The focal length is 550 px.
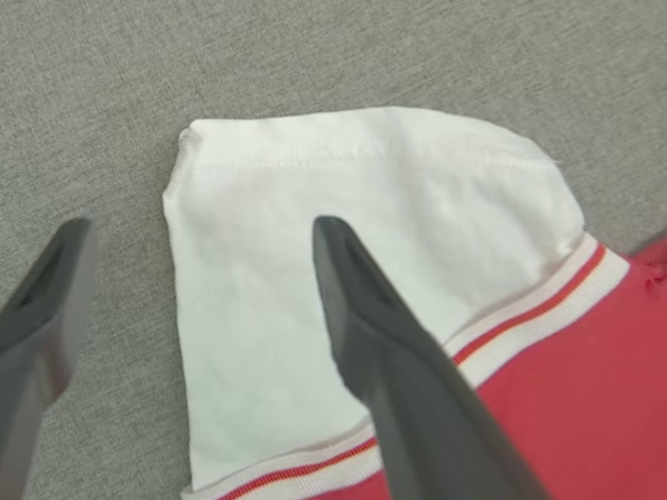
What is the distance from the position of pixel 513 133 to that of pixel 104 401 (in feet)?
0.551

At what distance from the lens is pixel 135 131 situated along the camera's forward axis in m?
0.179

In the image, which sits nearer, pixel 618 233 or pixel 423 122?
pixel 423 122

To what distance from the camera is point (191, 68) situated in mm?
185

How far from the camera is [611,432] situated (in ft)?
0.732

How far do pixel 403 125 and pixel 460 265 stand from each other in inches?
2.01

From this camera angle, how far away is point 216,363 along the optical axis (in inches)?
7.07

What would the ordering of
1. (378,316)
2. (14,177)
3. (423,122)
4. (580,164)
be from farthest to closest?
(580,164), (423,122), (14,177), (378,316)

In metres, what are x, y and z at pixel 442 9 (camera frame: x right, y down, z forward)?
(0.039, -0.088, 0.209)

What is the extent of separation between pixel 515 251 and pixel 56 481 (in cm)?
17.0

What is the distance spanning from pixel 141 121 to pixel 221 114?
28 mm

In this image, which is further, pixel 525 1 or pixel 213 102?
pixel 525 1

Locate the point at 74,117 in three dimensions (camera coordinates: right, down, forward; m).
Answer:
(-0.089, -0.047, 0.175)

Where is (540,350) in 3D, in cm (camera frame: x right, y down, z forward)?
(6.8, 3.3, 21.4)

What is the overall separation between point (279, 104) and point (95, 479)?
0.143 meters

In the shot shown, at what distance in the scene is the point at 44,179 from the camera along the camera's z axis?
0.561 feet

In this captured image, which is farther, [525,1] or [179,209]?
[525,1]

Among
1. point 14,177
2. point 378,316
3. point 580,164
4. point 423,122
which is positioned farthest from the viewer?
point 580,164

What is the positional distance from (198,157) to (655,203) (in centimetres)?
16.3

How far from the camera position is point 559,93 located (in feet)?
0.714

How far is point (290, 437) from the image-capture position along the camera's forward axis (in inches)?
7.29

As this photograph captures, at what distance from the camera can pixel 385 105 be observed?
201 mm

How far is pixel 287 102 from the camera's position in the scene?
192 millimetres
